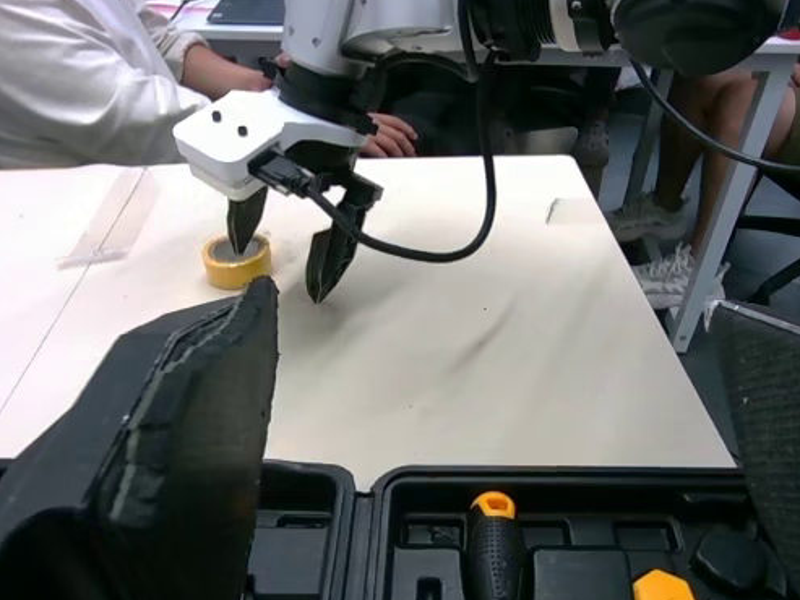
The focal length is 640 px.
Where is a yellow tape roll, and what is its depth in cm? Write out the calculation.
Location: (231, 271)
Opposite edges: (205, 264), (270, 261)
Size in the image = √((270 − 205)² + (264 − 261)²) = 65 px
True size ≈ 4.6 cm
Depth = focal length × true size ÷ size in the image = 640 × 4.6 ÷ 65 = 45.3 cm
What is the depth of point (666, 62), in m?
0.33
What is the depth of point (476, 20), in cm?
34.5
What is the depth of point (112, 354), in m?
0.07
